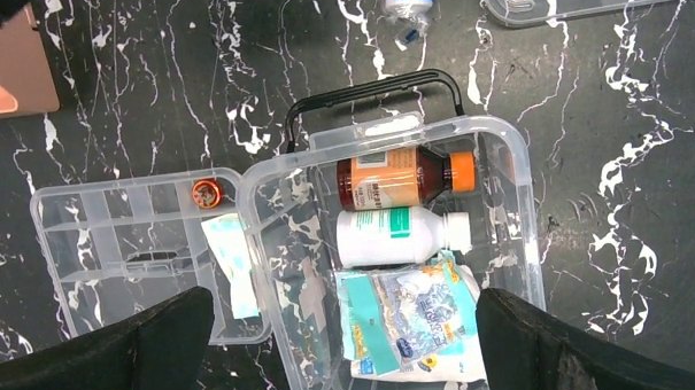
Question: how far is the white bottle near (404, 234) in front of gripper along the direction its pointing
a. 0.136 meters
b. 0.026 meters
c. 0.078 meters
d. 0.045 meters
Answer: a.

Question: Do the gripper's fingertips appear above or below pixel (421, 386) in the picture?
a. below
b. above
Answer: b.

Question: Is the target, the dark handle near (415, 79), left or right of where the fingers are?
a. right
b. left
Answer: a.

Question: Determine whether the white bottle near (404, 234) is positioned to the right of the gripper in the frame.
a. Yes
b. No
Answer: a.

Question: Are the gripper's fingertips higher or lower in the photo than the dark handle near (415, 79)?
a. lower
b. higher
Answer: a.

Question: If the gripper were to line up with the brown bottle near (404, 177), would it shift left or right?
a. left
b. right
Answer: b.

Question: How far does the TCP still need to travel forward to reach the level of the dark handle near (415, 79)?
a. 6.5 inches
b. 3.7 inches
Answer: a.

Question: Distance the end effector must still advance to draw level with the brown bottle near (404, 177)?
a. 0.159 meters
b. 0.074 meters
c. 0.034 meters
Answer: a.

